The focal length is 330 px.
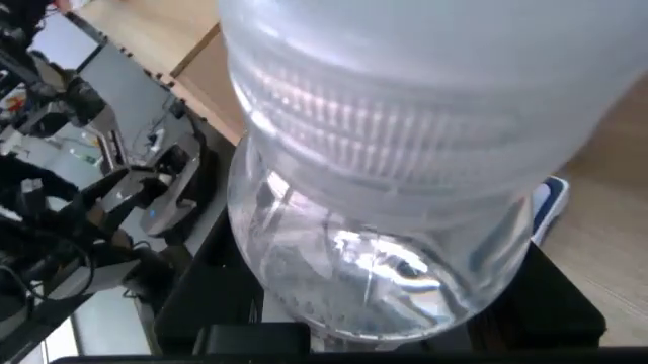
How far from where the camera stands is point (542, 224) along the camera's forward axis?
0.41m

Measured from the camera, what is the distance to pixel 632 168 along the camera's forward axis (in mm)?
442

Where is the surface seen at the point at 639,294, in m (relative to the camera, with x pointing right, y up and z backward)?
(0.376, -0.136, -0.388)

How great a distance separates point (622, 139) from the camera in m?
0.46

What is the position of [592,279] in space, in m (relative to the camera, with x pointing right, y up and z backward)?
(0.344, -0.127, -0.416)

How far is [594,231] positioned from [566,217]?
0.04m

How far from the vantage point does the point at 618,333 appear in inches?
15.07

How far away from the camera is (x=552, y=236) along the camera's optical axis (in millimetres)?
458

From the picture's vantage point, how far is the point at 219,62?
2.456ft

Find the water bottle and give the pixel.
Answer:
[405, 173]

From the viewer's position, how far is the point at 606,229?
429 mm

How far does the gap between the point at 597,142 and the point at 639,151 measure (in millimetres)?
46

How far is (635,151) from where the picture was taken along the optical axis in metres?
0.45

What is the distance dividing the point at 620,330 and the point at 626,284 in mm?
55
